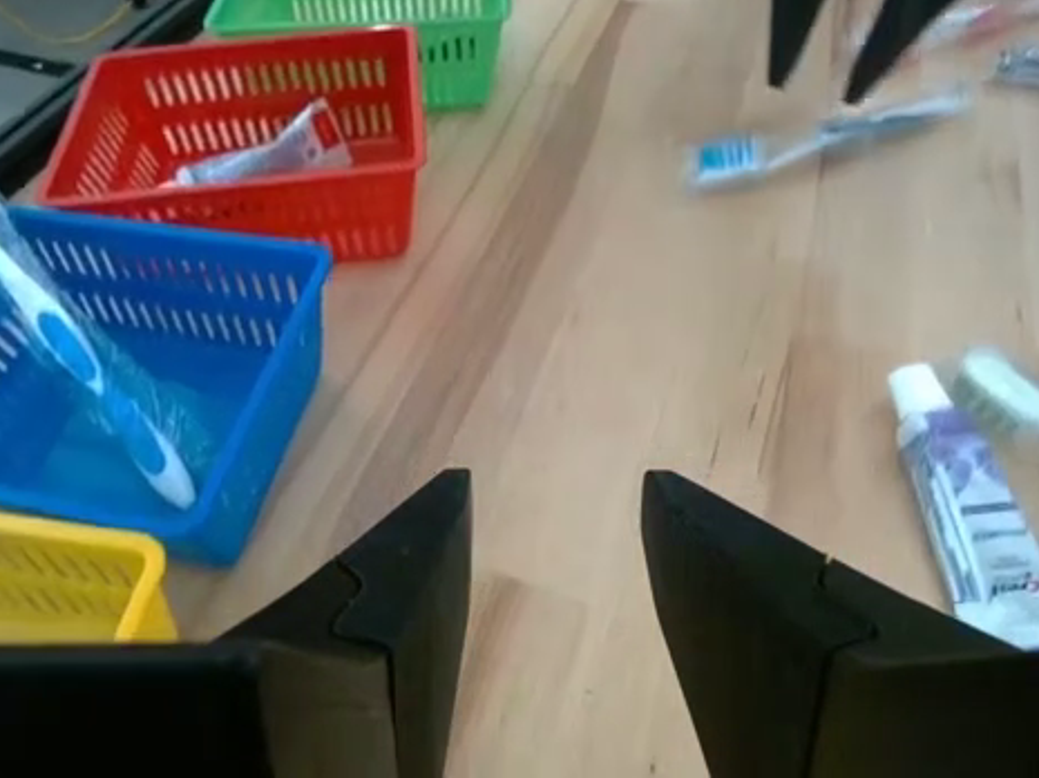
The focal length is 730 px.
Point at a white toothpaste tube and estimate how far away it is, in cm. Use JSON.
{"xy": [1004, 586], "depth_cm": 22.4}
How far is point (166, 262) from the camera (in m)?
0.274
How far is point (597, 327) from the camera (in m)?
0.303
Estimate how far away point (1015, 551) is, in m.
0.229
